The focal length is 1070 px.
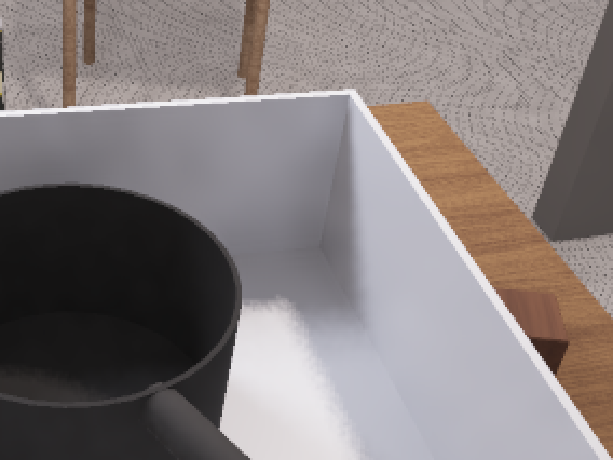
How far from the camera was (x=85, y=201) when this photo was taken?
23.20 inches

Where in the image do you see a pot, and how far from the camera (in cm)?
(98, 333), 62.3 cm

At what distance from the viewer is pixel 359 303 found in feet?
2.203

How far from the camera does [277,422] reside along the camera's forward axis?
0.594m

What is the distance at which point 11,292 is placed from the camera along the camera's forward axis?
0.608m
